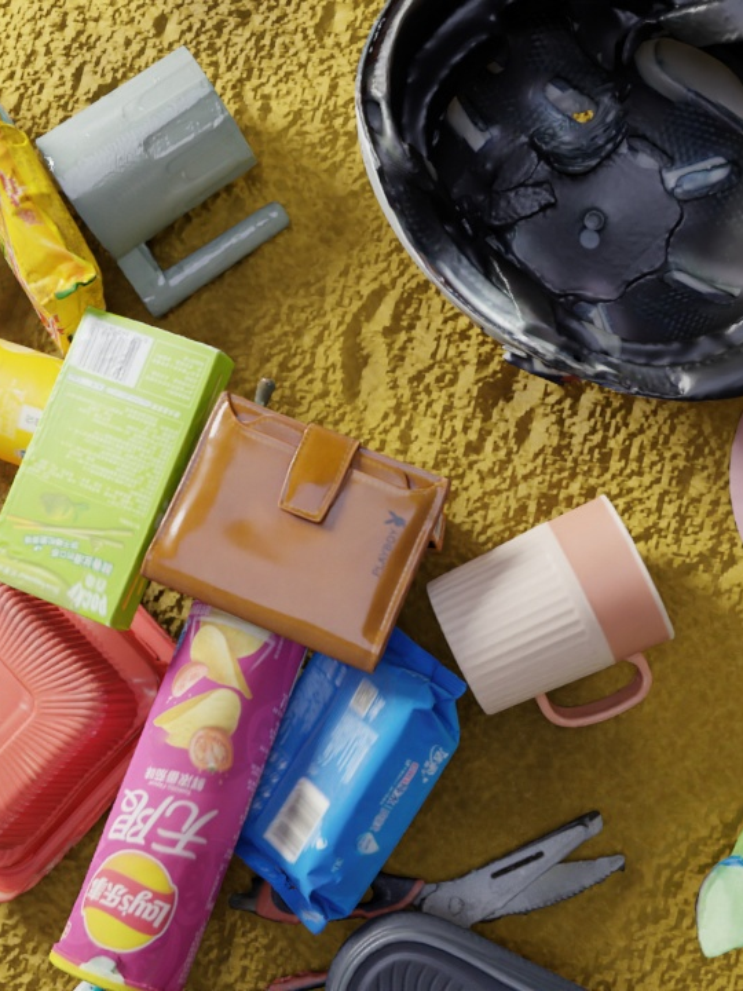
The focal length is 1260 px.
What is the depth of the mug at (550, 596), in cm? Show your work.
Opposite edges: (461, 674), (652, 579)
True size ≈ 11.4 cm
Size in the image = √((652 - 461)² + (674 - 579)²) = 213 px
Distance = focal length × true size / size in the image = 1260 × 11.4 / 213 = 67.4 cm
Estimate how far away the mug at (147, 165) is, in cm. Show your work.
Opposite edges: (109, 92), (226, 271)
True size ≈ 12.6 cm
Size in the image = √((226 - 109)² + (271 - 92)²) = 214 px
Distance = focal length × true size / size in the image = 1260 × 12.6 / 214 = 74.2 cm
